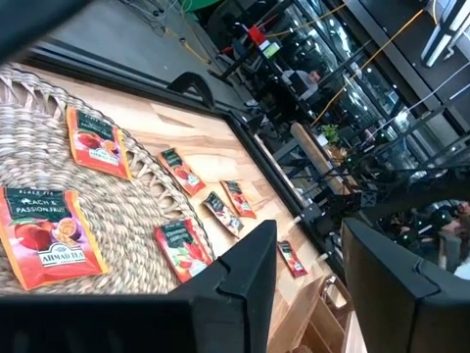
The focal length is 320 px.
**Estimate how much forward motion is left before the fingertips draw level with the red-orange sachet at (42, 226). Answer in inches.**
About 4.0 inches.

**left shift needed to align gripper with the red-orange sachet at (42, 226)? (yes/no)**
yes

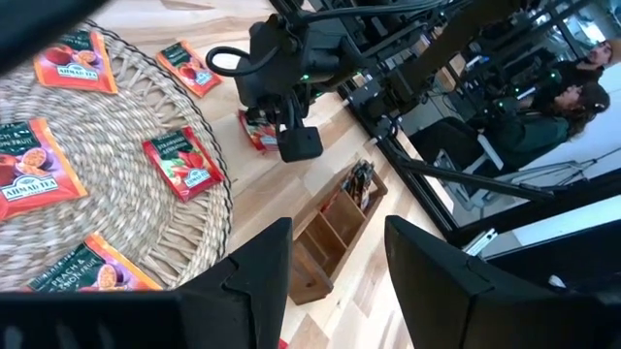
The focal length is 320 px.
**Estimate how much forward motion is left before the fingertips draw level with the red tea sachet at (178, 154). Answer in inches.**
About 9.2 inches.

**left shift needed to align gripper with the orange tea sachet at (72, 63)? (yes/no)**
yes

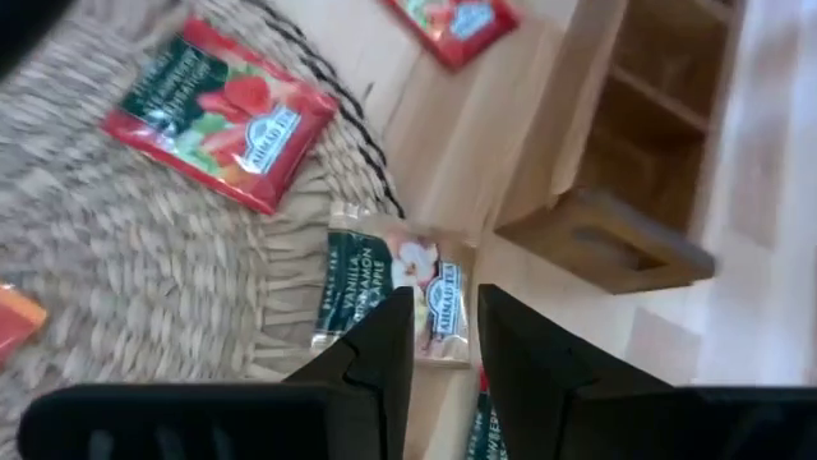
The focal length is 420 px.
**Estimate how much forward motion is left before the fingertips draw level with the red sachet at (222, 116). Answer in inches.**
About 3.4 inches.

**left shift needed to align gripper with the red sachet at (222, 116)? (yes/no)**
yes

